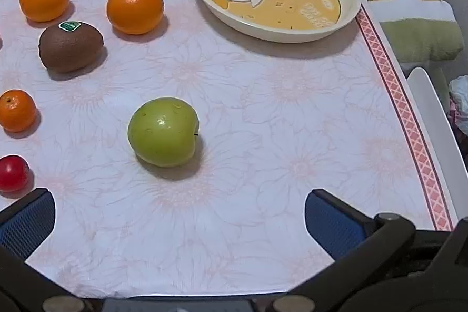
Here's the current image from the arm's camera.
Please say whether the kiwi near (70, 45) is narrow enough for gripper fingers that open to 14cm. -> Yes.
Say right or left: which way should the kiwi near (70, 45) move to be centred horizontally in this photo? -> Right.
